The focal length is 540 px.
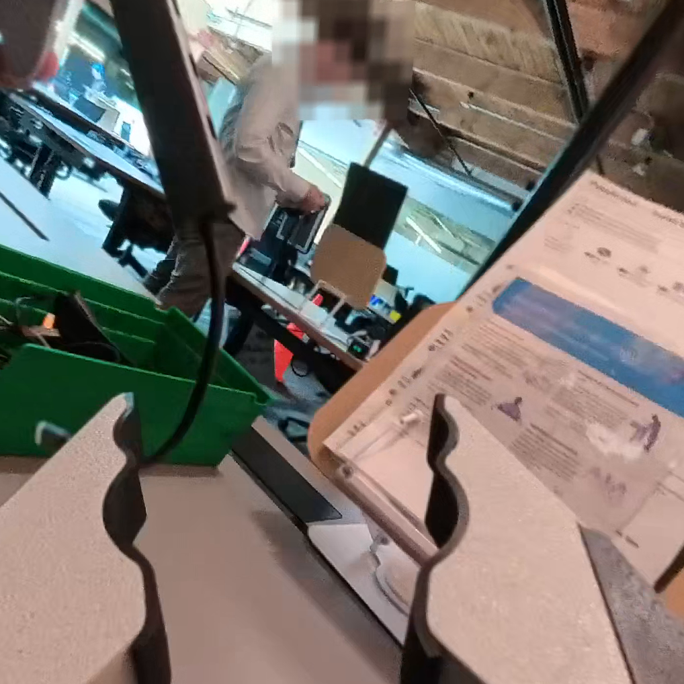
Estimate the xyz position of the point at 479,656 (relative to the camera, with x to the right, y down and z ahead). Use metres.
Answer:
(0.017, 0.040, 0.064)

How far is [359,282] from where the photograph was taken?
219.5 cm

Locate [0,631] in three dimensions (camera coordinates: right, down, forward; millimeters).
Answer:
(-44, 37, 60)

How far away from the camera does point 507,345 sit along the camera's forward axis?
1.821 feet

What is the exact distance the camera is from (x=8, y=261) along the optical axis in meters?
0.518

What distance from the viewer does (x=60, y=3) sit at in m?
0.229

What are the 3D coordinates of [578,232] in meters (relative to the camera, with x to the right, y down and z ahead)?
(0.244, -0.106, 0.632)

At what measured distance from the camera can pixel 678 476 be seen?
463mm

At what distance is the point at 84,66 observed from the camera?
5040mm

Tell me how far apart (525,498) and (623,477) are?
1.422 ft

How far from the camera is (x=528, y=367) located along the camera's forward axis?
539mm

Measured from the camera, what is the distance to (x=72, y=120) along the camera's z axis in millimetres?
4216

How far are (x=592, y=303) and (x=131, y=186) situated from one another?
348.3 centimetres

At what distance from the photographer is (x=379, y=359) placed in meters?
0.571

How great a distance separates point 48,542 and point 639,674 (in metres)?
0.083
